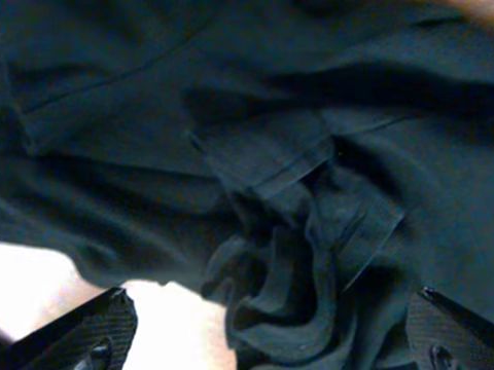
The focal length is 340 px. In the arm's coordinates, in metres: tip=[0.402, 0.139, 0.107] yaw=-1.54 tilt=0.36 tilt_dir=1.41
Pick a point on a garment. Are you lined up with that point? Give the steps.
Garment: pixel (310, 157)
Going straight down, the gripper lands at: (328, 198)
Gap right in the picture ≈ -0.009 m
Gap up in the picture ≈ 0.021 m
Picture right, in the arm's axes = (cos(yaw), sin(yaw)) = (cos(-1.54), sin(-1.54)) = (0.031, -1.000)
Picture up, in the arm's axes = (-sin(yaw), cos(yaw)) = (1.000, 0.031)
Move = gap right × picture right + gap up × picture up = -0.009 × (0.031, -1.000) + 0.021 × (1.000, 0.031) = (0.021, 0.010) m
New position = tip + move = (0.402, 0.139) + (0.021, 0.010) = (0.423, 0.149) m
Distance to move = √(0.021² + 0.010²) = 0.023 m
Lined up (within 0.02 m)? 0.023 ≥ 0.02, so no
